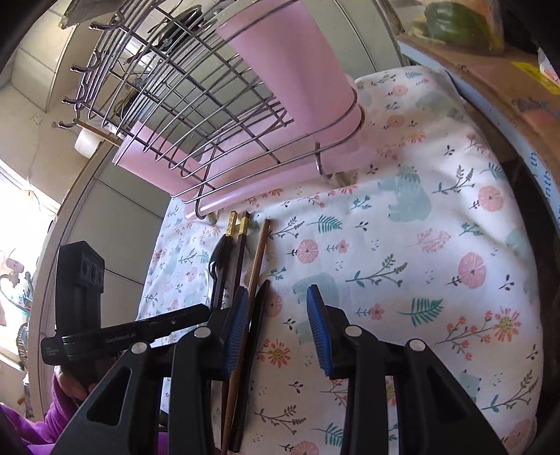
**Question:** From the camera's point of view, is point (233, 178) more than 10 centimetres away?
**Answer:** Yes

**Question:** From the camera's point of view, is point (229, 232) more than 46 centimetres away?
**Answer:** No

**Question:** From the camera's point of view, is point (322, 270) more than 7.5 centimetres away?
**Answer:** Yes

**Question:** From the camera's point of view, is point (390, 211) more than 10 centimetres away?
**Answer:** Yes

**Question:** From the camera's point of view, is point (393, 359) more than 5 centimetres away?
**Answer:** Yes

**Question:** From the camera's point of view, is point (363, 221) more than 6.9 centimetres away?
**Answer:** Yes

